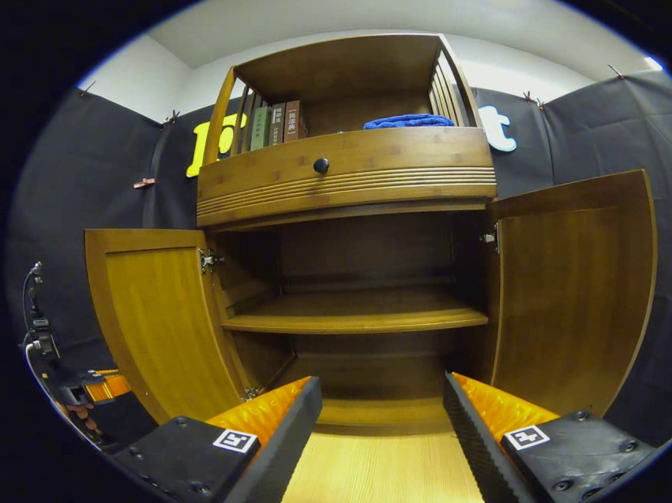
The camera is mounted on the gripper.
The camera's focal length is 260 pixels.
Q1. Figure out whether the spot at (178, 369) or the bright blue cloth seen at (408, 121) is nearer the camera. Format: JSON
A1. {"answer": "spot at (178, 369)"}

